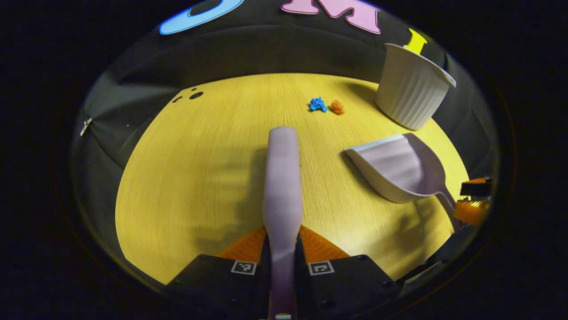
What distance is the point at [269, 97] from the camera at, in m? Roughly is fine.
Its depth is about 0.33 m.

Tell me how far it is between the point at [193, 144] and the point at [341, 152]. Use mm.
Estimated: 279 mm.

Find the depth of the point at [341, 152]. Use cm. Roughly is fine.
23 cm from the camera.

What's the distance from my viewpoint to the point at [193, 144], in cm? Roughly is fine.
I'd estimate 24 cm.

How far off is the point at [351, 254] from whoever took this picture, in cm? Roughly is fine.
Roughly 13 cm.

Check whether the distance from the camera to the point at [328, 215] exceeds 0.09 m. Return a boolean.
True

